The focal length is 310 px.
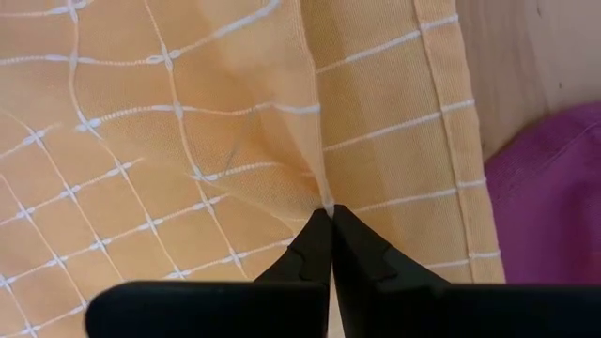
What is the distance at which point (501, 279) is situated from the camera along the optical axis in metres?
0.124

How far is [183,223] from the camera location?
0.436ft

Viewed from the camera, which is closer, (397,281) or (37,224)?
(397,281)

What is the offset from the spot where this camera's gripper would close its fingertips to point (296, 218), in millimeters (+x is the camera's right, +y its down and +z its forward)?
(-13, -1, 13)

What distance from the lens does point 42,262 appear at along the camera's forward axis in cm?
14.5

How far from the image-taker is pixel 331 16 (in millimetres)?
107

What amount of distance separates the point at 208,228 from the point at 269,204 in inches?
1.23

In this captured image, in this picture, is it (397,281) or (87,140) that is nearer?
(397,281)

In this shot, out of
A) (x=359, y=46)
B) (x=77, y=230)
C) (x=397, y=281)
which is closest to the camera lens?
(x=397, y=281)

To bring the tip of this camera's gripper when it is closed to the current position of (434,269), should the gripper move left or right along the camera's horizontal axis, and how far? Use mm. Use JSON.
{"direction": "right", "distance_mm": 44}

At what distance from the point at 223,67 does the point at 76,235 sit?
0.105 m

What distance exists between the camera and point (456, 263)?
0.123 m

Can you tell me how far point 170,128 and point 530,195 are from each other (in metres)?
0.143

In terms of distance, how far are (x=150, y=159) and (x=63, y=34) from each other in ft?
0.190

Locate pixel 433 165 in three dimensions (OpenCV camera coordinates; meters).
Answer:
(0.049, -0.003, 0.115)

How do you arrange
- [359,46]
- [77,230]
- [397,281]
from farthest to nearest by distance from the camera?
[77,230] → [359,46] → [397,281]

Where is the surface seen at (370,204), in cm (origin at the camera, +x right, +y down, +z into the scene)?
(2.7, 1.3, 12.2)

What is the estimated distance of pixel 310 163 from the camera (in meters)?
0.117

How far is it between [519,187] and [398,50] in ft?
0.232

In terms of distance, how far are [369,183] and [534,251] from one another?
73 millimetres

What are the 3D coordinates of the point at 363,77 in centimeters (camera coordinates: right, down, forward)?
(2.2, -3.5, 11.1)

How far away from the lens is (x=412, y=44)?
0.348 feet

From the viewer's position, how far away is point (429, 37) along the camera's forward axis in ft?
0.345

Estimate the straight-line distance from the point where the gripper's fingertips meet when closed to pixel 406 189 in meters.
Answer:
0.034

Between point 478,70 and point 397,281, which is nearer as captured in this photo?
point 397,281

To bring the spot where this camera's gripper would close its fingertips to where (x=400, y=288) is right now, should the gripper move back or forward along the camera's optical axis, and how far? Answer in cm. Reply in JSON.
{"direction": "back", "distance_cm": 5.4}

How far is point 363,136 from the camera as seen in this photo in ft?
0.380
